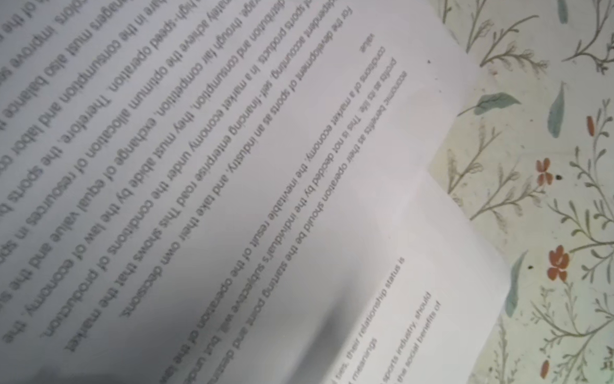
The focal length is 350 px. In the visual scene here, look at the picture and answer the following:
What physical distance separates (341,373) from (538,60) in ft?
0.594

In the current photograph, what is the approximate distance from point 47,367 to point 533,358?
20.0cm

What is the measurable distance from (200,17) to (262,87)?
27 mm

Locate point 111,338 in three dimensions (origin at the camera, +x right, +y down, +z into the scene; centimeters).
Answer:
(-5.4, 3.8, 9.5)

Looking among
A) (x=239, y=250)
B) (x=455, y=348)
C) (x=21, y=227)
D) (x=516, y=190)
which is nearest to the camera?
(x=21, y=227)

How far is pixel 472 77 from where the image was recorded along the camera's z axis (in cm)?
16.7

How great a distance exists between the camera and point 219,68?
115 mm

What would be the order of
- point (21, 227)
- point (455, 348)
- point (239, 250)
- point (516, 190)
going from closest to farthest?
point (21, 227)
point (239, 250)
point (455, 348)
point (516, 190)

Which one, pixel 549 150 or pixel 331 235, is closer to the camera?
pixel 331 235

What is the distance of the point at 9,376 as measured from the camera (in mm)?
85

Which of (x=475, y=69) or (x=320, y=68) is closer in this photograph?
(x=320, y=68)

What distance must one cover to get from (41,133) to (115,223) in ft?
0.092

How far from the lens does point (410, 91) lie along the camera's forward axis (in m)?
0.150

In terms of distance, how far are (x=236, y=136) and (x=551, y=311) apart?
17.8 centimetres

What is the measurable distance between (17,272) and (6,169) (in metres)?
0.024

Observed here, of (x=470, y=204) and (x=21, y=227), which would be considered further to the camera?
(x=470, y=204)

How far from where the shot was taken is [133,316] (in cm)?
9.8

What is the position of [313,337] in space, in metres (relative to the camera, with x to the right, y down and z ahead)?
(0.002, 0.048, 0.120)

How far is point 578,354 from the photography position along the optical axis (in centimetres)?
18.5

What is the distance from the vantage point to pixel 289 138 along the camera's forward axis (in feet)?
0.405

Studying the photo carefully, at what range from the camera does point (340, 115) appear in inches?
5.25

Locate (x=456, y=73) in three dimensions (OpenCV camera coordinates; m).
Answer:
(0.068, -0.050, 0.163)

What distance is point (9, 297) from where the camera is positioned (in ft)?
0.283
